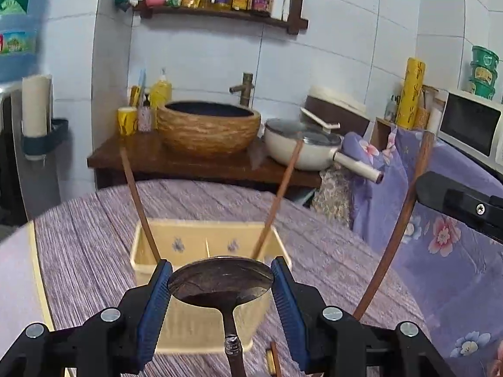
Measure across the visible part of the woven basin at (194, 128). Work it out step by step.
Actual span ≈ 33.9 cm
Edge pixels: (157, 125), (256, 133)
Apparent span = √((256 − 157)² + (133 − 125)²) = 99 px
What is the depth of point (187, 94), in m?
1.145
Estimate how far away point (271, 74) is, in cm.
111.7
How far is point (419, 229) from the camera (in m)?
0.834
